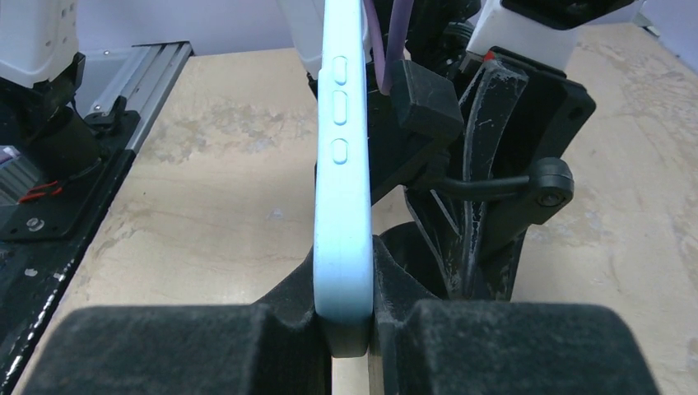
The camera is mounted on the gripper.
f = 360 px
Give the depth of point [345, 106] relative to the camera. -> 8.7cm
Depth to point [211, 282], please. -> 30.8cm
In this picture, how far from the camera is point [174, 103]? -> 48.9cm
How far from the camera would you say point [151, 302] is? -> 30.0cm
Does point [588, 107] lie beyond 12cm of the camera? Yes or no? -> Yes
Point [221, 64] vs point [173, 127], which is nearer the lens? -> Point [173, 127]
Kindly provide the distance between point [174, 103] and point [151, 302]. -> 30.1cm
